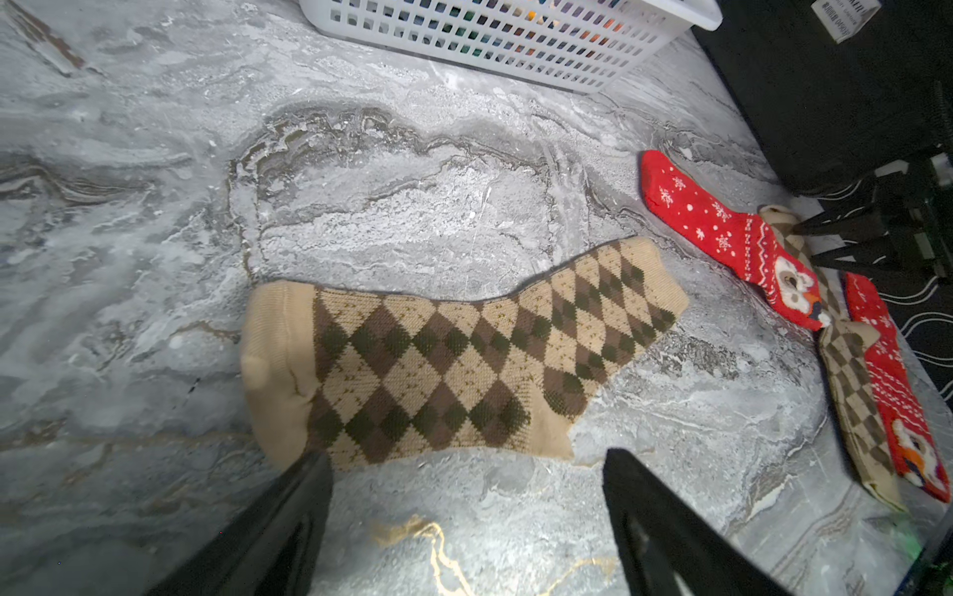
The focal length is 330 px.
> Using only one horizontal arrow key, which one, left or right, walks a crosshair from the tan-brown argyle sock near (x=378, y=377) onto the red sock near (x=736, y=239)?
Options: left | right
right
> To close the horizontal gap between the red sock near (x=736, y=239) and the gripper by moving only the gripper, should it be shifted right or left?
Options: right | left
right
